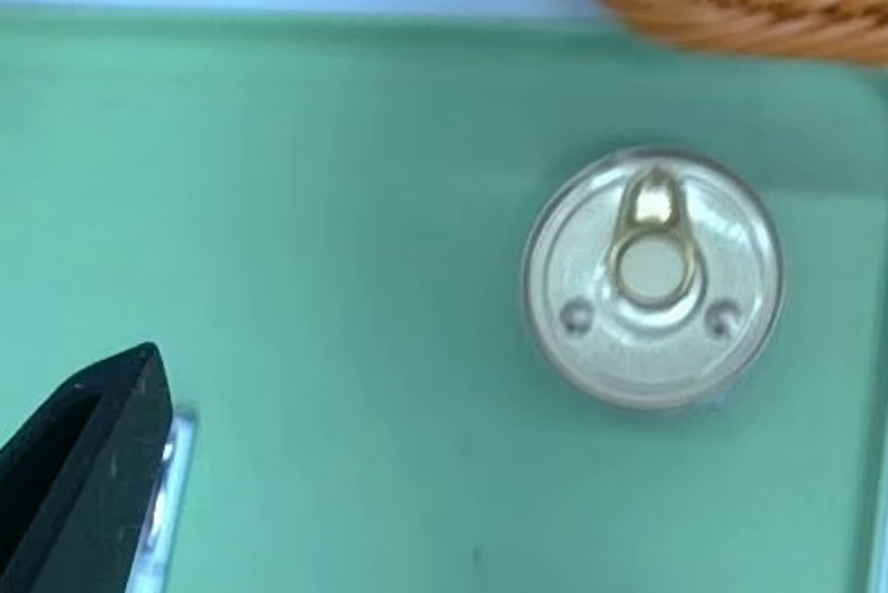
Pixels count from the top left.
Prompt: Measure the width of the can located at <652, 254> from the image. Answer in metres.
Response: Somewhere near 0.065 m.

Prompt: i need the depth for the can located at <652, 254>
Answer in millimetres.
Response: The camera is 298 mm from the can located at <652, 254>.

